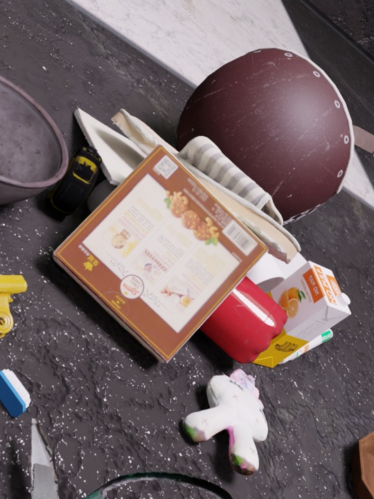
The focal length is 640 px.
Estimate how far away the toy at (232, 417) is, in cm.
59.8
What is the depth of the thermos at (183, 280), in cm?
65.9
